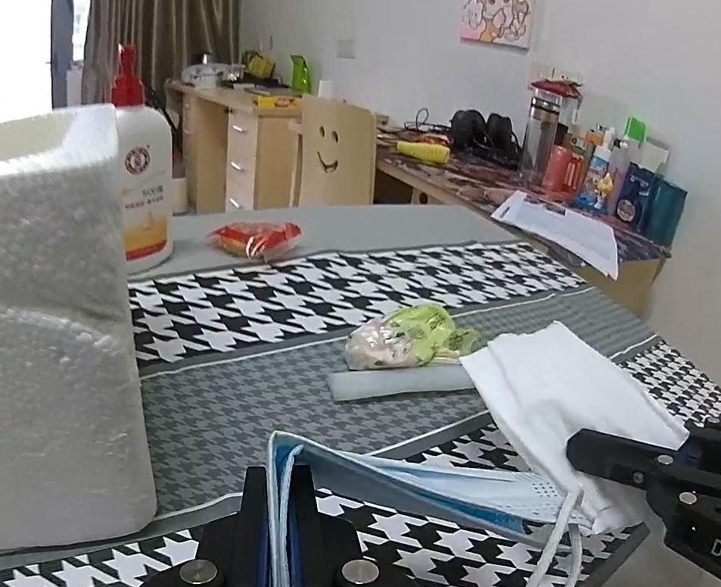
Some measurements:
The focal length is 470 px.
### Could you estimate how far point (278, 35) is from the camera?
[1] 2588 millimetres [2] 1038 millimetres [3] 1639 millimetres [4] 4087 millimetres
[1] 2588 millimetres

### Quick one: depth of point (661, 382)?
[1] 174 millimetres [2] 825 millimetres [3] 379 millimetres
[3] 379 millimetres

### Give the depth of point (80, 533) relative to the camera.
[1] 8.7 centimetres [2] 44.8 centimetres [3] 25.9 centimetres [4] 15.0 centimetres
[4] 15.0 centimetres

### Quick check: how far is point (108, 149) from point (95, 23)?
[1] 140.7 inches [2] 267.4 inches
[1] 140.7 inches

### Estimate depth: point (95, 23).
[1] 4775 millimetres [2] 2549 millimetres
[2] 2549 millimetres

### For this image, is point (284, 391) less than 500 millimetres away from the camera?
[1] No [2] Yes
[2] Yes

